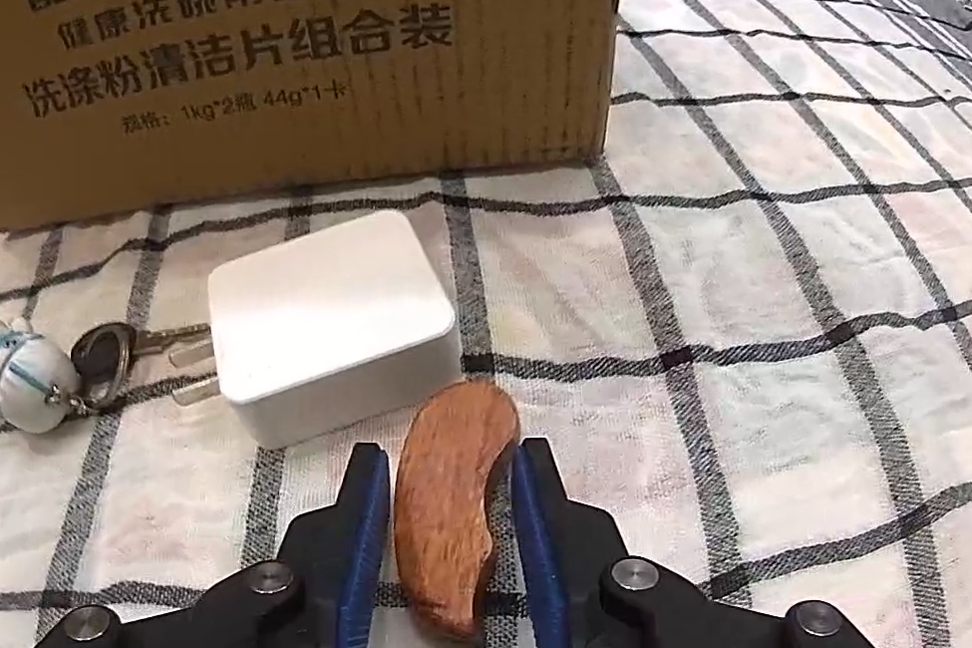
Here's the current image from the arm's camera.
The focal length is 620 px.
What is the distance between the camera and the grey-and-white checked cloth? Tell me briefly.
Around 14.5cm.

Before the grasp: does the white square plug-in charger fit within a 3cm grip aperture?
nope

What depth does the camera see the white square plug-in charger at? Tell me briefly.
About 13.3cm.

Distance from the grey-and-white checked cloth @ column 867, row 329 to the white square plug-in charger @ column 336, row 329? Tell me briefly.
Around 14.4cm, point to point.

